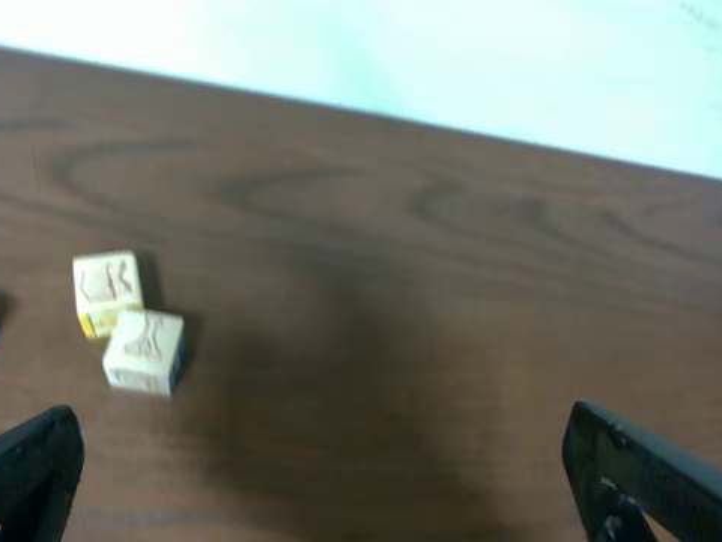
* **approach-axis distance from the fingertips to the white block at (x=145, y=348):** 5 inches
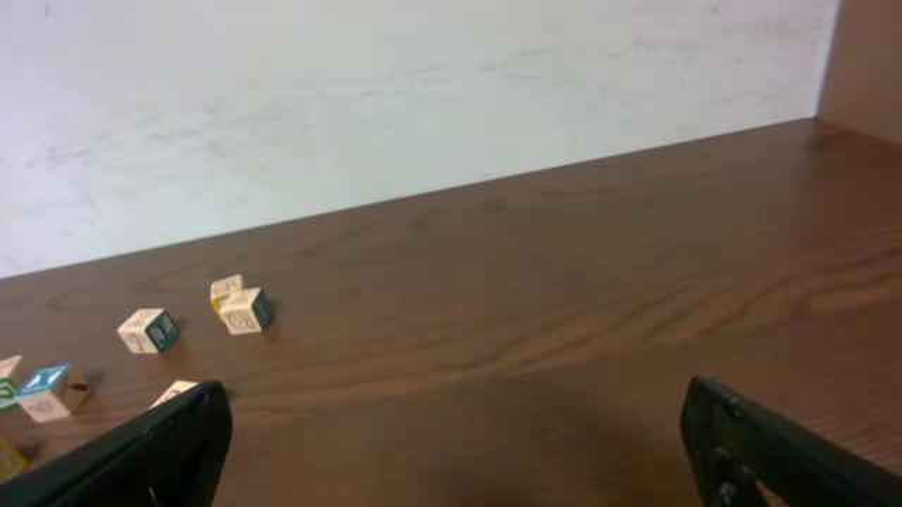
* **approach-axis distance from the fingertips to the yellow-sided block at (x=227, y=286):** 12 inches
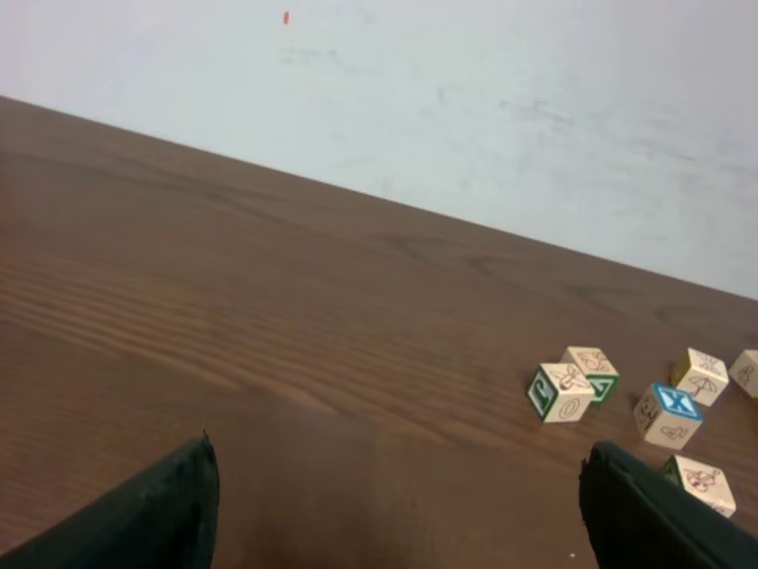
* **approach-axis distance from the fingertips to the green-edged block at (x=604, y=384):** 9 inches
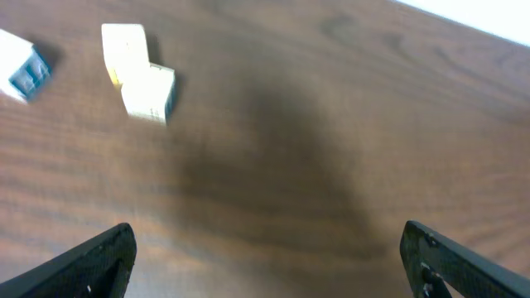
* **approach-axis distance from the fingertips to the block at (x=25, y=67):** 4 inches
